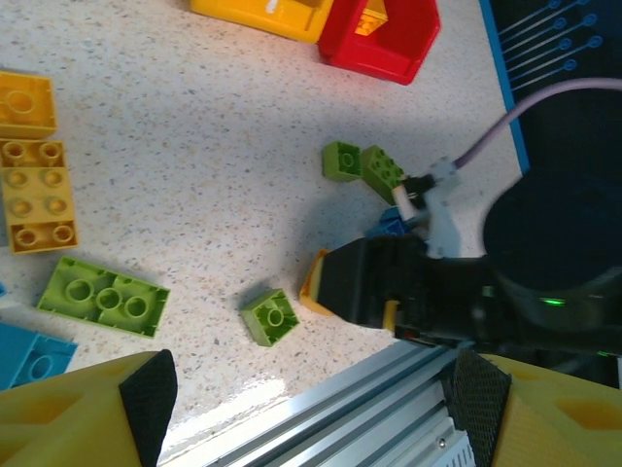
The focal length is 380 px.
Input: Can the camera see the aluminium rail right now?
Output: yes
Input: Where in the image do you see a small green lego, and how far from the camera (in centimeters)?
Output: (270, 316), 29 centimetres
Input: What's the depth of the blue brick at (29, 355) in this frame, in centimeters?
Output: about 19 centimetres
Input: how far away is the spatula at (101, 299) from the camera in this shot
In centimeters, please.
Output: not in view
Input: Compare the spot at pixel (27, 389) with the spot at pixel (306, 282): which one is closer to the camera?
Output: the spot at pixel (27, 389)
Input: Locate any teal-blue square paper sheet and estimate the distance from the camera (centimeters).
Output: no teal-blue square paper sheet in this image
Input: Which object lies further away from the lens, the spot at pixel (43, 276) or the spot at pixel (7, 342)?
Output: the spot at pixel (43, 276)
